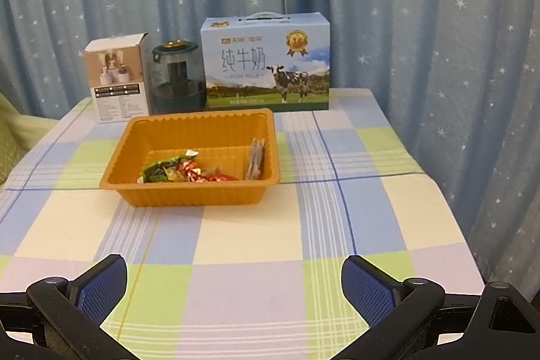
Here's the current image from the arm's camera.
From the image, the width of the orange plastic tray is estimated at 10.8 inches.
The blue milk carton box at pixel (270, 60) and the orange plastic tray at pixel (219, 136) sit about 8.4 inches from each other.
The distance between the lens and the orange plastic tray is 28.1 inches.
